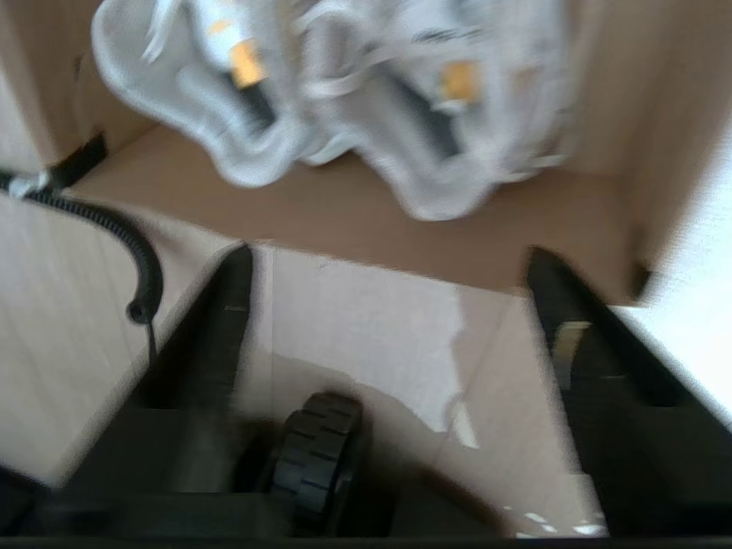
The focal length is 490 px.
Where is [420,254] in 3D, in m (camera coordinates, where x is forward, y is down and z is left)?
(0.249, -0.010, -0.027)

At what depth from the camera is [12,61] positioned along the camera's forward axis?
0.766 feet

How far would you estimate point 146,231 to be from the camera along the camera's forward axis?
18.18 inches

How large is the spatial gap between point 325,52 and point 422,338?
0.991 feet

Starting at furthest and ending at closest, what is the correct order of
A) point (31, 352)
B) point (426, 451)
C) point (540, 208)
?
point (31, 352) → point (426, 451) → point (540, 208)

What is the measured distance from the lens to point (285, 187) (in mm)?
285

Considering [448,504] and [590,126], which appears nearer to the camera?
[590,126]

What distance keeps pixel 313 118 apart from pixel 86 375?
2.163 feet

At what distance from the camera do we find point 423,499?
57.0cm

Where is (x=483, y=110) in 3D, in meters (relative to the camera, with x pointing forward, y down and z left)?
(0.195, -0.065, -0.046)

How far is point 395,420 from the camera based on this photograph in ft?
1.744

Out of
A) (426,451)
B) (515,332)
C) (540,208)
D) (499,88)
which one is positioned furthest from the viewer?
(426,451)

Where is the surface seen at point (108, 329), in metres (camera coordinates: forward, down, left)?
(0.605, 0.069, 0.323)

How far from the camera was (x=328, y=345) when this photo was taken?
1.616 ft

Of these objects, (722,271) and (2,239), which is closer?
(722,271)

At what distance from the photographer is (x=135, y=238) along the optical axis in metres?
0.415

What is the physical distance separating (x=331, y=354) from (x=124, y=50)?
1.149 ft

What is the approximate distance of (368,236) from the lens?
0.850ft

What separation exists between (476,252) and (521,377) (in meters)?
0.229

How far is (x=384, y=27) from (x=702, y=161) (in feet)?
0.419

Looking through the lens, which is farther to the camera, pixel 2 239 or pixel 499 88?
pixel 2 239

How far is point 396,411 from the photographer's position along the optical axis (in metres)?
0.523

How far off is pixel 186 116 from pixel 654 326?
34.7 cm
